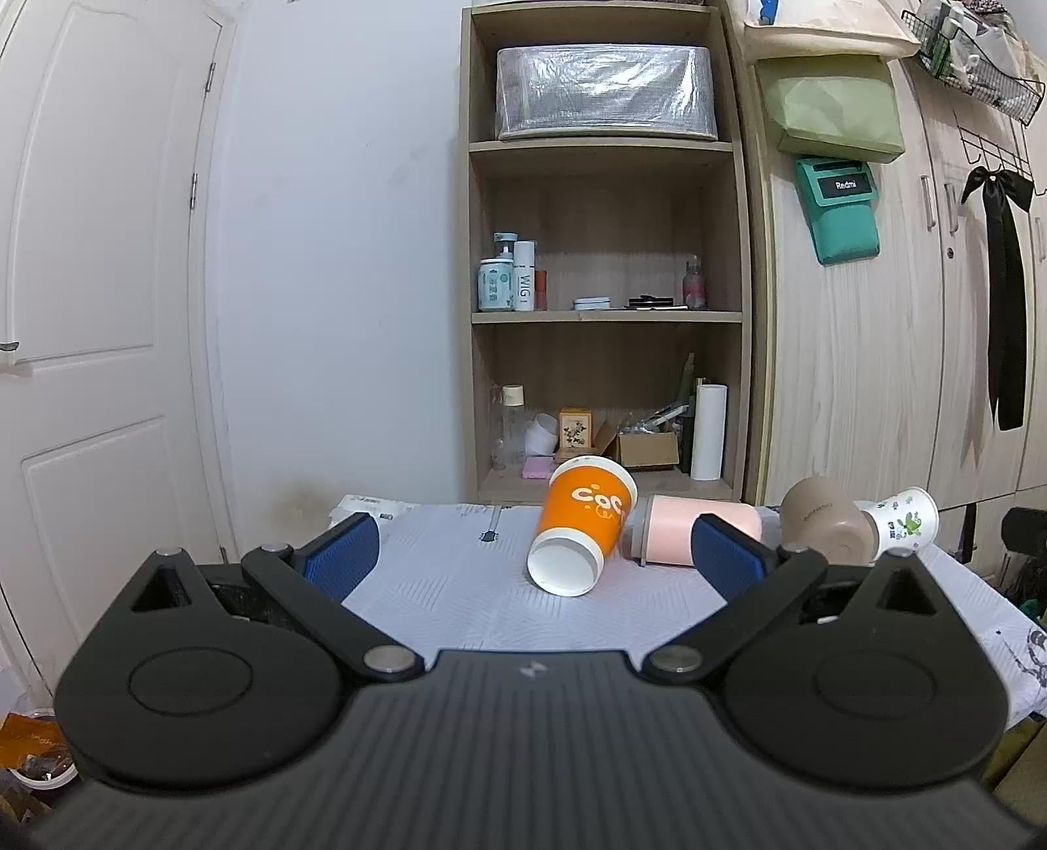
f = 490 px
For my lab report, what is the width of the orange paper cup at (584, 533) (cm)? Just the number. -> 7
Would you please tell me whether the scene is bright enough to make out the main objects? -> Yes, the room is well lit and the main objects are easy to make out.
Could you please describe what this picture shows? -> A dark gripper with two blue-padded fingers faces a table with several cups lying on it, in a room with a white door, a wooden shelf unit and pale cupboards.
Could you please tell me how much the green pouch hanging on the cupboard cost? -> Sorry, the photo can't tell me its price.
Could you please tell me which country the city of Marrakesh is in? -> Morocco
